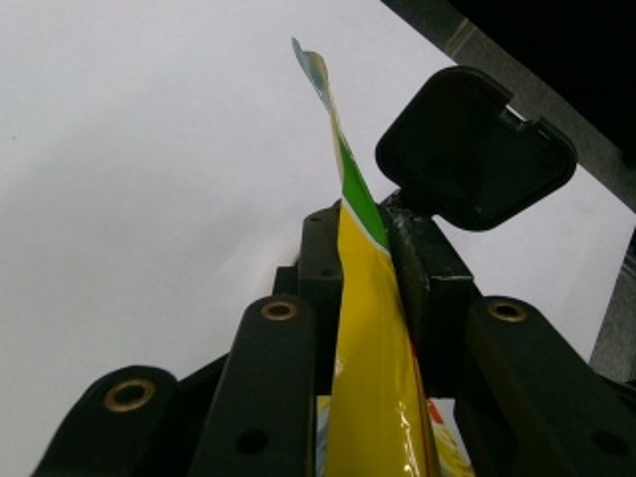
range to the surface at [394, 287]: 9.4 cm
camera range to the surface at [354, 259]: 9.5 cm
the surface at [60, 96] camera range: 27.7 cm
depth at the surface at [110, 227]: 26.2 cm
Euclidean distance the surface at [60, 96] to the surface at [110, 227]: 9.6 cm
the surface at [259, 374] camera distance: 6.0 cm
